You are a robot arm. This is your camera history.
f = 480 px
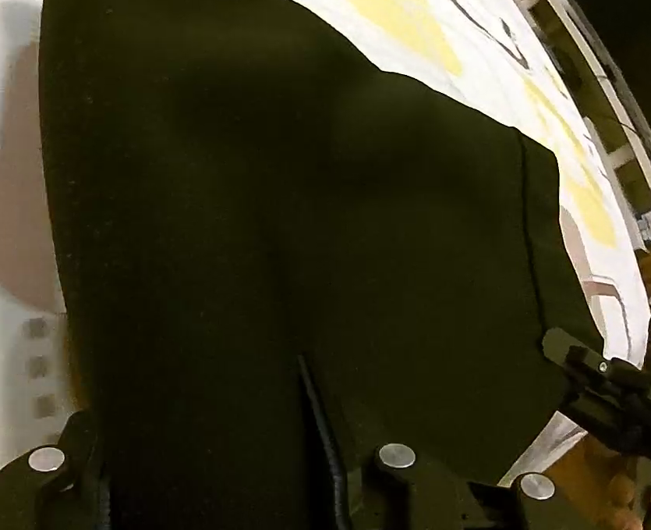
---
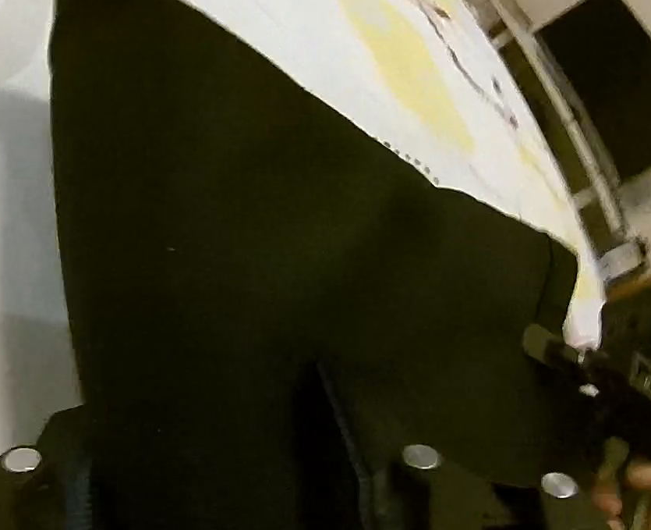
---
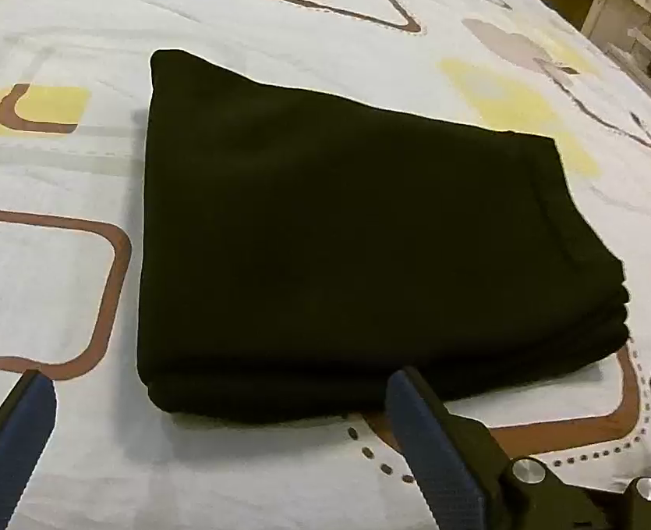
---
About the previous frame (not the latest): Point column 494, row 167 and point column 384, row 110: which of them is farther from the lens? Point column 494, row 167.
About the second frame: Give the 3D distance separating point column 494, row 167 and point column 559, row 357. 12.8 inches.
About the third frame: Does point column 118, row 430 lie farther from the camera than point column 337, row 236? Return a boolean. False
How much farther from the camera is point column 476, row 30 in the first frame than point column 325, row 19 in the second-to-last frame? 10.1 inches.
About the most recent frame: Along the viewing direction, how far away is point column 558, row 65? 30.7 inches.
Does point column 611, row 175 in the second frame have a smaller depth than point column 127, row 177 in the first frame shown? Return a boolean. False
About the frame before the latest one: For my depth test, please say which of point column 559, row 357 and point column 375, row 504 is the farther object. Point column 559, row 357.
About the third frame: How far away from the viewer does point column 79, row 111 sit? 12.0 inches.
